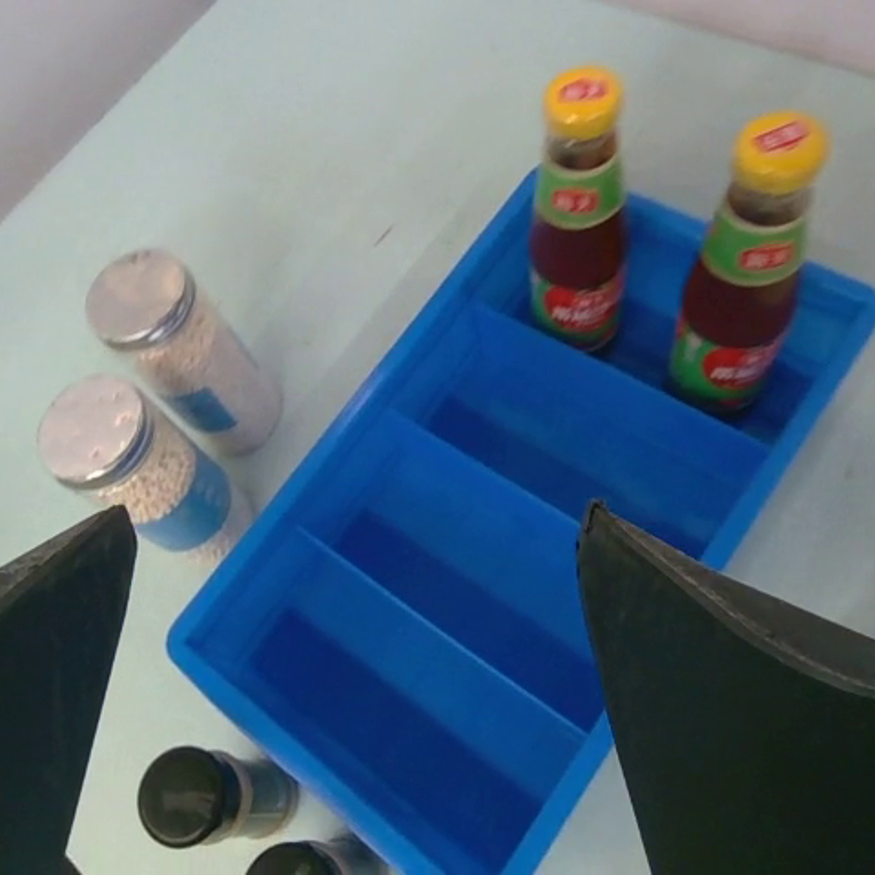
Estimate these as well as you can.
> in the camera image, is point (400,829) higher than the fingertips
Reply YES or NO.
NO
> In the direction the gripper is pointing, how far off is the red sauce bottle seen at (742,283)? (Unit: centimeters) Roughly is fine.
19 centimeters
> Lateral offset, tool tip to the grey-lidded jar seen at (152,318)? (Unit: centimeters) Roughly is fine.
left: 10 centimeters
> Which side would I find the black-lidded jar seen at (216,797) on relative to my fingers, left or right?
left
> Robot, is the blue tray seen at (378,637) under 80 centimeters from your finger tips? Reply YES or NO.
YES
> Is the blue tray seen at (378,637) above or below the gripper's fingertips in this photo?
below
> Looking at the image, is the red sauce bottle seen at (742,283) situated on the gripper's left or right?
right
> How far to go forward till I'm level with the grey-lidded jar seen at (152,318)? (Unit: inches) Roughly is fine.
8 inches
